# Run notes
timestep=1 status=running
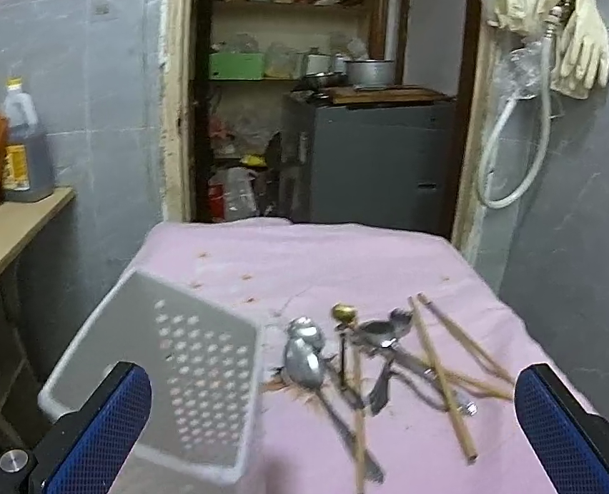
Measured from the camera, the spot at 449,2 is 1366 millimeters away.
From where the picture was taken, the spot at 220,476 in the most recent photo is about 150 millimeters away.
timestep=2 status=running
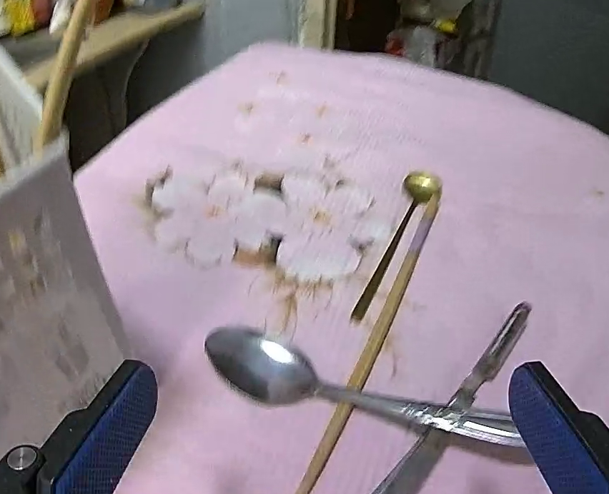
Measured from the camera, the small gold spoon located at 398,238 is 285 millimeters away.
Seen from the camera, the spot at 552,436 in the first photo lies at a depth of 79 millimeters.
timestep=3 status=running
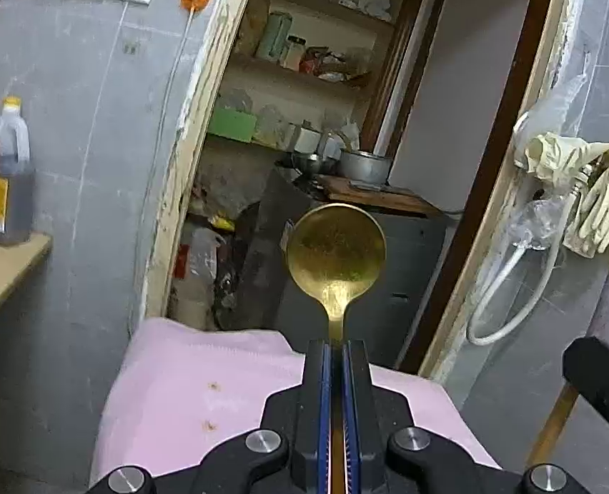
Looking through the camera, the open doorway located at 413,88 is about 1891 millimeters away.
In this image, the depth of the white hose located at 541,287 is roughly 879 millimeters.
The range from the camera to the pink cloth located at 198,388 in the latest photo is 497 millimeters.
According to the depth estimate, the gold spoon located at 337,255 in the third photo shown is 124 millimeters from the camera.
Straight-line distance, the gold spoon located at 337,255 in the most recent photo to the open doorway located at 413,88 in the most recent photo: 1975 millimeters.
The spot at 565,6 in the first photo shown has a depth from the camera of 662 millimeters.
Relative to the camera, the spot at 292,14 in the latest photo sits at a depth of 1933 millimeters.
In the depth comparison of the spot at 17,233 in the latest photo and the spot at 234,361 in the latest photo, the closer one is the spot at 234,361 in the latest photo.
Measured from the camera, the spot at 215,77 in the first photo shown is 1870 millimeters away.
